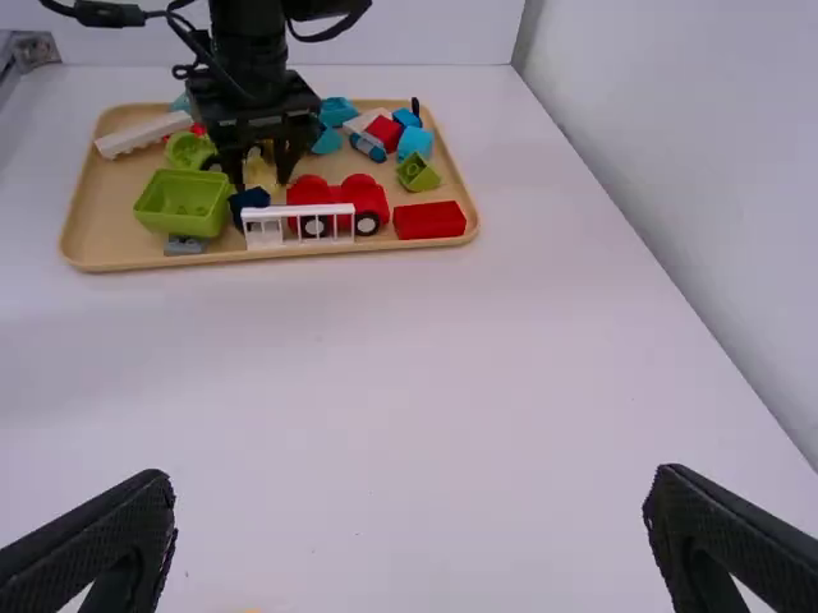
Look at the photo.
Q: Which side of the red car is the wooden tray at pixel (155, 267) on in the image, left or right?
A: Left
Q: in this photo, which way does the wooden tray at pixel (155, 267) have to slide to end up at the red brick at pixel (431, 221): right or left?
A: Right
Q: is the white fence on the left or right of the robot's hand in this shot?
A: Left
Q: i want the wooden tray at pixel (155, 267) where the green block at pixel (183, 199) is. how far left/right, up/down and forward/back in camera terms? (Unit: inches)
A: 0.6 inches right, then 2.5 inches up, then 0.7 inches forward
